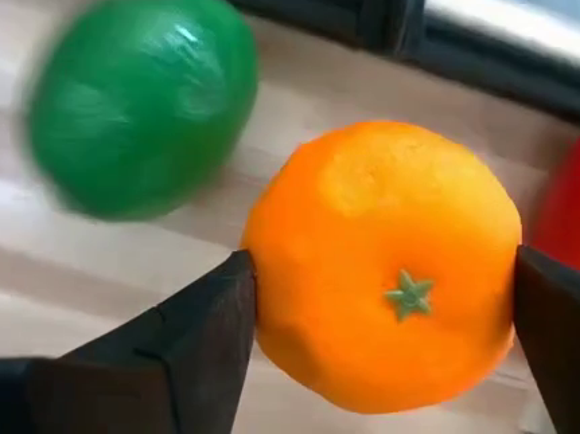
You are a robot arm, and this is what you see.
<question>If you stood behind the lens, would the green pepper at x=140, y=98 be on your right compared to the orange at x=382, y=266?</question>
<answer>No</answer>
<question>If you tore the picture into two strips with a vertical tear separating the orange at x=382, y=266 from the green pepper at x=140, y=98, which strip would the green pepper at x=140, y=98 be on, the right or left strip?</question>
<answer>Left</answer>
